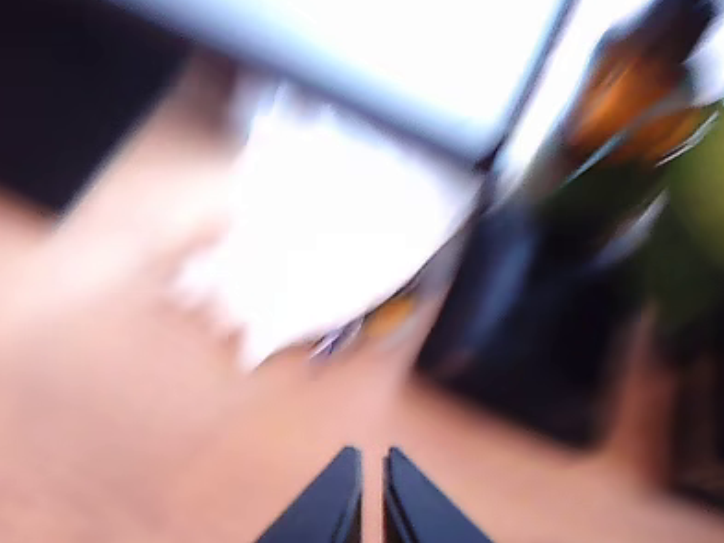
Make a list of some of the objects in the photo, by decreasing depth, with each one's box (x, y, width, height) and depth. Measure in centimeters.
- orange object: [363, 295, 53, 42]; 41.5 cm
- white crumpled paper: [177, 81, 302, 287]; 39.2 cm
- orange object: [566, 44, 136, 118]; 36.4 cm

